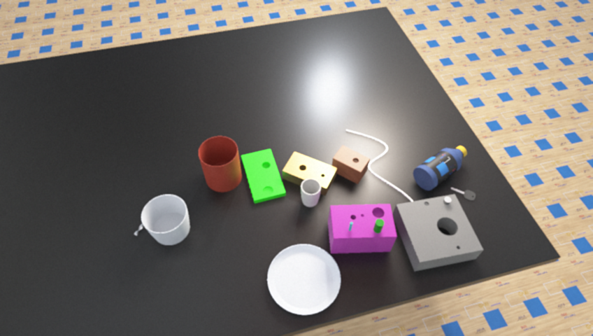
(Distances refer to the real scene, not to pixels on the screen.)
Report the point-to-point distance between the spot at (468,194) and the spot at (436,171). around 4 inches
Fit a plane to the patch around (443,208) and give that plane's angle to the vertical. around 89°
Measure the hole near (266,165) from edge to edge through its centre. around 1 inch
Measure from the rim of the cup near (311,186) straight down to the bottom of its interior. around 2 inches
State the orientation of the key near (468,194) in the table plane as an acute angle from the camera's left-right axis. around 28°
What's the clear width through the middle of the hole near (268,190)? around 1 inch
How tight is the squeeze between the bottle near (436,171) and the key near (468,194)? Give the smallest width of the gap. around 1 inch
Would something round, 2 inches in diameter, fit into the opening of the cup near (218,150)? yes
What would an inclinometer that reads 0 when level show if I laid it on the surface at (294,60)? around 0°
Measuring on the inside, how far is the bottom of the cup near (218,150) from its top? around 4 inches
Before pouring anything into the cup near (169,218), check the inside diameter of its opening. around 4 inches
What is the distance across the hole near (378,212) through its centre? around 1 inch
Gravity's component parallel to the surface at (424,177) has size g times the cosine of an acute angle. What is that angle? around 0°
